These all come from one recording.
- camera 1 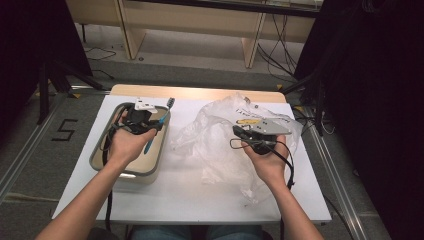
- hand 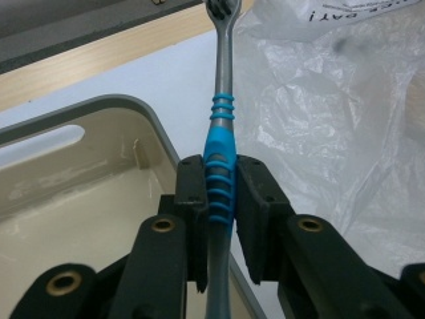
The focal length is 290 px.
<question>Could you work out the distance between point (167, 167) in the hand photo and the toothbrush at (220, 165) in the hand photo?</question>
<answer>Point (167, 167) in the hand photo and the toothbrush at (220, 165) in the hand photo sit about 12.2 cm from each other.</answer>
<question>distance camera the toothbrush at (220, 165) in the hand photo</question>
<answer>The range from the camera to the toothbrush at (220, 165) in the hand photo is 10.0 cm.</answer>
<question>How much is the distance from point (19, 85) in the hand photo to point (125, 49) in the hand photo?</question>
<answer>The straight-line distance between point (19, 85) in the hand photo and point (125, 49) in the hand photo is 15.4 cm.</answer>
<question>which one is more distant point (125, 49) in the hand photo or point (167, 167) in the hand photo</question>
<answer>Of the pair point (125, 49) in the hand photo and point (167, 167) in the hand photo, the one farther out is point (125, 49) in the hand photo.</answer>
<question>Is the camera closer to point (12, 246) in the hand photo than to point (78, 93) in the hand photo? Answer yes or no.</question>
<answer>yes</answer>
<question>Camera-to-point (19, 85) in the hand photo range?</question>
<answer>The estimated depth of point (19, 85) in the hand photo from the camera is 37.6 cm.</answer>
